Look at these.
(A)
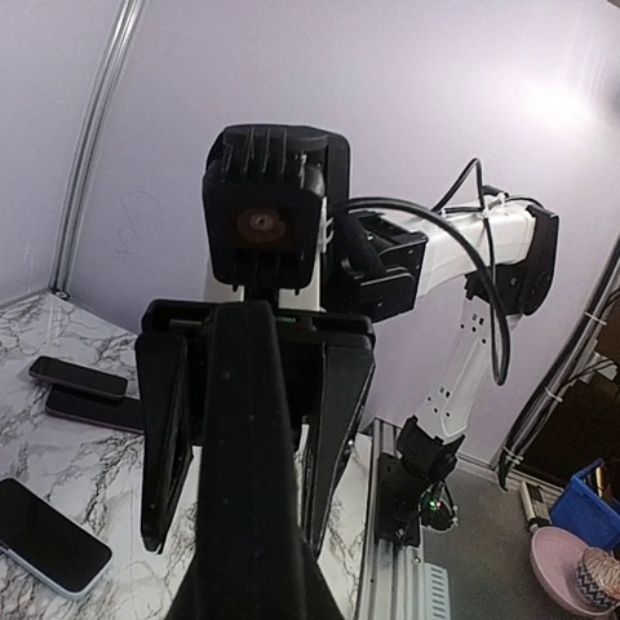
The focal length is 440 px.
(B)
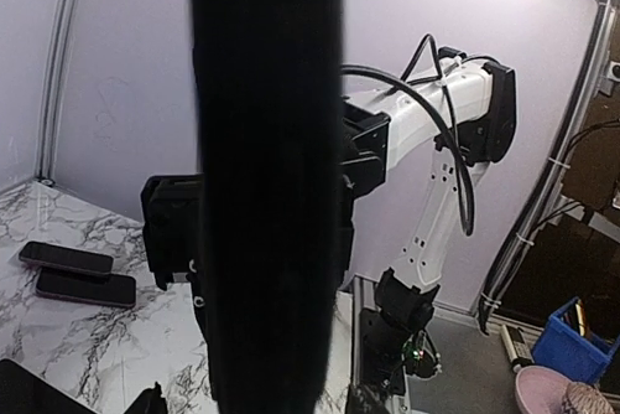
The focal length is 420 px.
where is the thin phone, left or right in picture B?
left
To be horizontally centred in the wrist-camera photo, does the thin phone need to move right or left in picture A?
right
